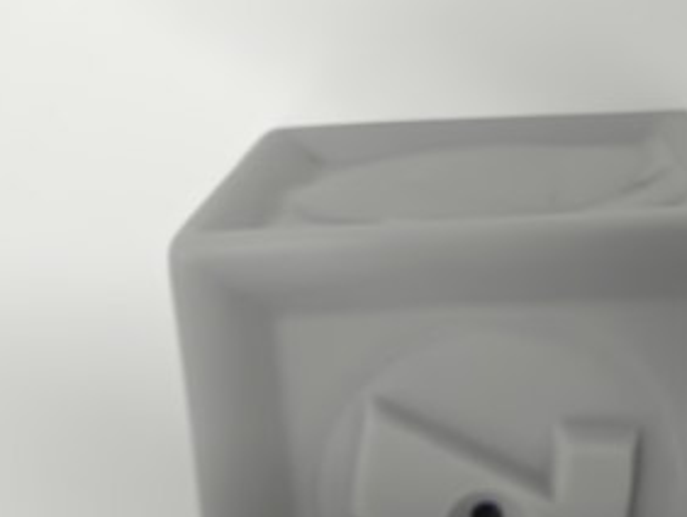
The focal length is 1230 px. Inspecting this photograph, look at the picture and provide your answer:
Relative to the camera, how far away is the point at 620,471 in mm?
110

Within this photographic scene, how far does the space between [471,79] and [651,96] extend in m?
0.023

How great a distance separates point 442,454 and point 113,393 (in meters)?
0.072

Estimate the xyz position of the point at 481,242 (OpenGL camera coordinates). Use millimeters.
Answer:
(12, 1, -105)

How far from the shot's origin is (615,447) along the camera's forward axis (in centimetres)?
11.0

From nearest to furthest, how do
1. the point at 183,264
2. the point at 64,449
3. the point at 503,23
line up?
the point at 183,264
the point at 503,23
the point at 64,449

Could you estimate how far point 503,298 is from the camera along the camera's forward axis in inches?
4.22

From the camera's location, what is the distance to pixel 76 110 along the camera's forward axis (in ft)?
0.526

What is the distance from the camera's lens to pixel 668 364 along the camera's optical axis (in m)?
0.108

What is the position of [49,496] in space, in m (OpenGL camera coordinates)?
(-0.040, -0.033, -0.176)

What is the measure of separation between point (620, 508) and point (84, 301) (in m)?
0.083

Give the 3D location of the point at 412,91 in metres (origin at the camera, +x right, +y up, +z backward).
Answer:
(0.009, 0.021, -0.155)

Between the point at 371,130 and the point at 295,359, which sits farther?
the point at 371,130

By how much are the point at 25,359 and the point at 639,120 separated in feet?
0.285

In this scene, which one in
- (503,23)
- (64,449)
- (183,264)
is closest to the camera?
(183,264)

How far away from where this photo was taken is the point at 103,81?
159 millimetres

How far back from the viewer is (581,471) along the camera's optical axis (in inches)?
4.35

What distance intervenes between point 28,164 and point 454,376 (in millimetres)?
76

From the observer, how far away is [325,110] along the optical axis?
6.18 inches

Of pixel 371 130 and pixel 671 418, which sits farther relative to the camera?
pixel 371 130

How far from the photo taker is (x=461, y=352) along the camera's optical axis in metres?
0.109

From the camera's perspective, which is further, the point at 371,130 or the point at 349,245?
the point at 371,130
